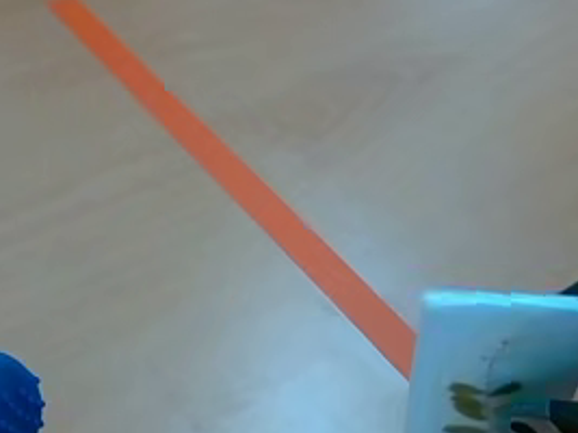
Camera distance of the card at pixel column 498, row 373?
Answer: About 291 millimetres
How far away from the viewer does the point at column 113, row 44 sit?
Answer: About 525 millimetres
farther from camera: the point at column 479, row 66 or the point at column 256, row 263?
Answer: The point at column 479, row 66
Calculate the distance from the card at pixel column 498, row 373 to the point at column 100, row 187.
Answer: About 234 millimetres
Give me the depth of the point at column 85, row 111.
Answer: About 481 millimetres
